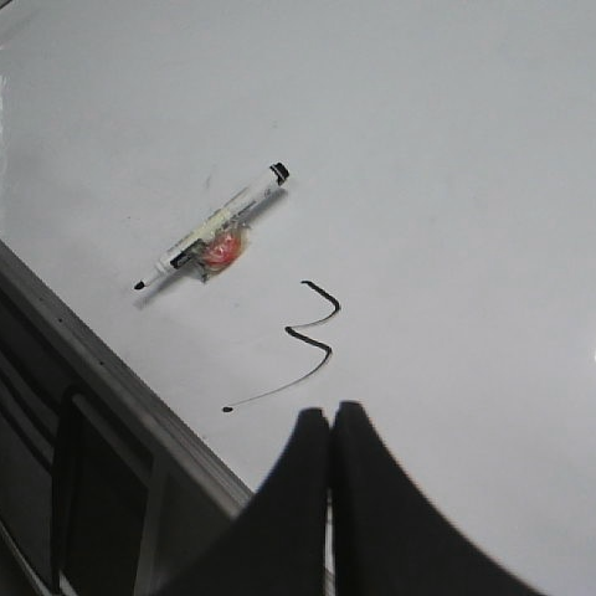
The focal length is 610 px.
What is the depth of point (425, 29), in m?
0.489
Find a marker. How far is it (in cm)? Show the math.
Pixel: (263, 186)
Opposite edges: (137, 289), (285, 169)
Span in the image = √((285 - 137)² + (289 - 169)²) = 191 px
Actual span ≈ 14.5 cm
Distance from the camera = focal length × actual span / span in the image = 610 × 14.5 / 191 = 46.3 cm
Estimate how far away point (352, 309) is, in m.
0.389
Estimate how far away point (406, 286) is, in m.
0.383
